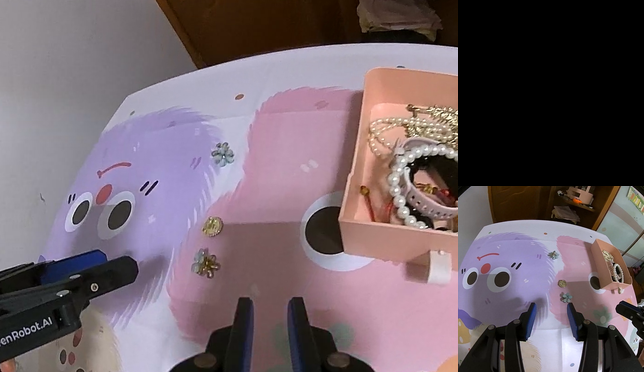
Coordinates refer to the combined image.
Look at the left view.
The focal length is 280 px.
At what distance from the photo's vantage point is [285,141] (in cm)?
27.9

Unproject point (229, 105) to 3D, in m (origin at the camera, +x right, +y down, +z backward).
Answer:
(-0.002, -0.105, -0.361)

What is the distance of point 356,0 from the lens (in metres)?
0.979

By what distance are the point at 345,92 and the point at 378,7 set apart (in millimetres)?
836

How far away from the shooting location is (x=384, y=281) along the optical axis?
161 millimetres

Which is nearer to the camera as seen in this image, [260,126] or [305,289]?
[305,289]

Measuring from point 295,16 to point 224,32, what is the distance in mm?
377

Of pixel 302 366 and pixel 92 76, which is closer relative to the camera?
pixel 302 366

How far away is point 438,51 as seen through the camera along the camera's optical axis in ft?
0.921

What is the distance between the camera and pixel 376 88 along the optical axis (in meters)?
0.240

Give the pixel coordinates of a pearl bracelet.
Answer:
(430,187)

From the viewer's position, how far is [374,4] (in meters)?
0.798

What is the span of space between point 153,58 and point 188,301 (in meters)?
1.325

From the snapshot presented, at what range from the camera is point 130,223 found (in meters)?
0.306

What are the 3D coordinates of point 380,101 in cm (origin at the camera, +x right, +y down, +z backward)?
(15.1, -9.2, -25.3)

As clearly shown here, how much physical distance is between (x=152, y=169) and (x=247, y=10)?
48.24 inches

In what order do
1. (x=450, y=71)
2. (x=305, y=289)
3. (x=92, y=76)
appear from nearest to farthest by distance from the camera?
(x=305, y=289)
(x=450, y=71)
(x=92, y=76)

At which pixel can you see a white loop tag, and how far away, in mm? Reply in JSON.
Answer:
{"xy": [437, 267], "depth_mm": 124}

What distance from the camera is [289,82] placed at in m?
0.341
